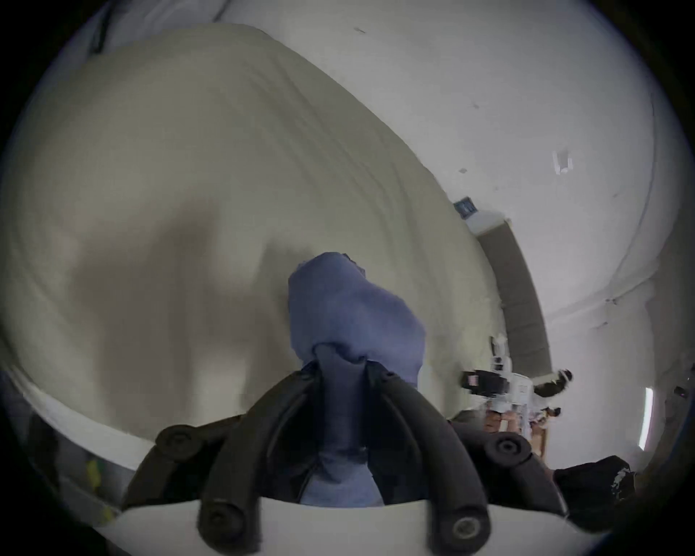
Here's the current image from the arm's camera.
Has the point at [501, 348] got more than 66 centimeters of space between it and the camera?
yes
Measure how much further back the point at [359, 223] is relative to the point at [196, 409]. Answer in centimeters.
20.3 centimeters
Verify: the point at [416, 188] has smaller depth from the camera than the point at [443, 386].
no
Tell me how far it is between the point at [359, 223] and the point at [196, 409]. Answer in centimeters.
29.6 centimeters
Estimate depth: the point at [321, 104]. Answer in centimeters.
38.3 centimeters
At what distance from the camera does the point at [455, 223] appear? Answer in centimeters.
95.2 centimeters
